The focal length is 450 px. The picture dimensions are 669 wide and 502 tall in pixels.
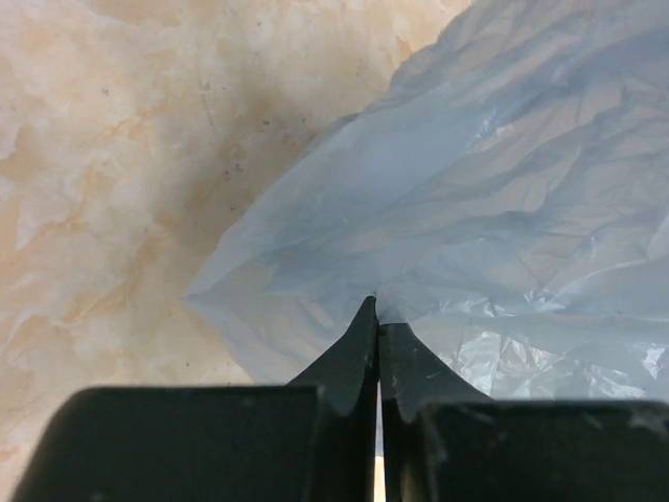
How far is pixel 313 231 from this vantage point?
0.627 ft

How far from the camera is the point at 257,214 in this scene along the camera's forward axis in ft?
0.64

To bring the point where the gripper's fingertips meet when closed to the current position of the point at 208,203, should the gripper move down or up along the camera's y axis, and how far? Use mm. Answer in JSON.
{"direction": "up", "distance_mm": 41}

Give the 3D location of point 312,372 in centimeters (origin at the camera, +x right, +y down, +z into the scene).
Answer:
(-0.4, 2.3, 8.8)

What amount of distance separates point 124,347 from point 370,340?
0.446 feet

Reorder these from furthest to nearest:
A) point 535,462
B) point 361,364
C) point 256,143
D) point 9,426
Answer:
point 256,143
point 9,426
point 361,364
point 535,462

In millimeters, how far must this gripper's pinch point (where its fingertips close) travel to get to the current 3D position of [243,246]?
74

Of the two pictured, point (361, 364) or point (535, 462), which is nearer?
point (535, 462)

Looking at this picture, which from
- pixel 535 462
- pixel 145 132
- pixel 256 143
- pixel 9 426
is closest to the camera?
pixel 535 462

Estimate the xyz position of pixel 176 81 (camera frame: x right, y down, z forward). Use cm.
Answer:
(-7.0, -7.6, 20.9)

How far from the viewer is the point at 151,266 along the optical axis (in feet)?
0.67

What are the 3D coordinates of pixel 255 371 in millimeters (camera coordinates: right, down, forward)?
(-35, 55, 208)

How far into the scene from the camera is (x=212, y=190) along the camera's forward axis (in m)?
0.22

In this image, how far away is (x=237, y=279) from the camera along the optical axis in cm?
19.8

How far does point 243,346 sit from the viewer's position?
20.5 cm

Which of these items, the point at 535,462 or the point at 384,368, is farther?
the point at 384,368

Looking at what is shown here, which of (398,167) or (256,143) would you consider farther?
(256,143)

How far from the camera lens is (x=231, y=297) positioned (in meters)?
0.20

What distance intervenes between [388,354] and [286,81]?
185mm

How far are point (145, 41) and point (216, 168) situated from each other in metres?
0.06

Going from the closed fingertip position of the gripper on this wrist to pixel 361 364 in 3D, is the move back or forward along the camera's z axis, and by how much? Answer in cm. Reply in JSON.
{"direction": "back", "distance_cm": 5.9}

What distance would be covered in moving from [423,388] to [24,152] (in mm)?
177

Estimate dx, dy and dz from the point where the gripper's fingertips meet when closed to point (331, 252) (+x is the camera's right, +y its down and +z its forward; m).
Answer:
(-0.016, -0.019, 0.037)

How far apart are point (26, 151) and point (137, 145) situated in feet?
0.13

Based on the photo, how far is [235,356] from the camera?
8.22 inches

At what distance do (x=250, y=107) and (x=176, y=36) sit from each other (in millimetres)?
43

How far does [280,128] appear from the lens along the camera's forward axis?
23.7cm
